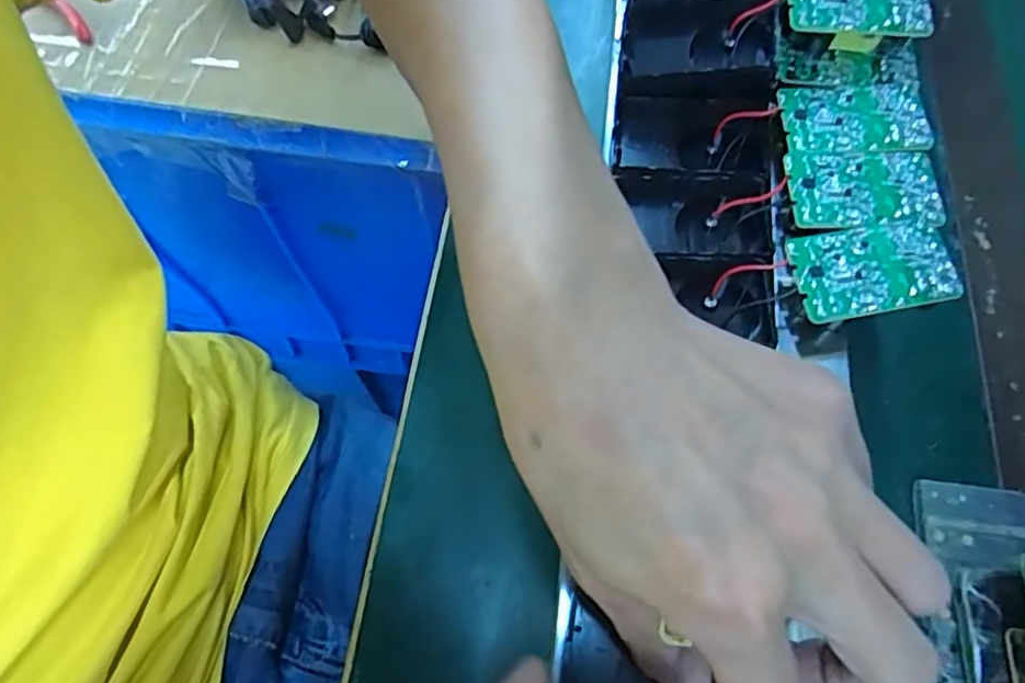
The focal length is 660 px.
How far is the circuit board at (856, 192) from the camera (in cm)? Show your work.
Endpoints: (787, 194), (939, 189)
True size ≈ 6.3 cm
Size in pixels = √((939 − 787)² + (194 − 189)²) = 152 px
Distance = focal length × true size / size in pixels = 660 × 6.3 / 152 = 27.4 cm
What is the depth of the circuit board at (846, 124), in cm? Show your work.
Endpoints: (781, 123), (928, 118)
True size ≈ 6.5 cm
Size in pixels = √((928 − 781)² + (123 − 118)²) = 147 px
Distance = focal length × true size / size in pixels = 660 × 6.5 / 147 = 29.2 cm
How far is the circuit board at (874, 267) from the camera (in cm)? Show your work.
Endpoints: (793, 284), (949, 253)
True size ≈ 6.4 cm
Size in pixels = √((949 − 793)² + (284 − 253)²) = 159 px
Distance = focal length × true size / size in pixels = 660 × 6.4 / 159 = 26.6 cm
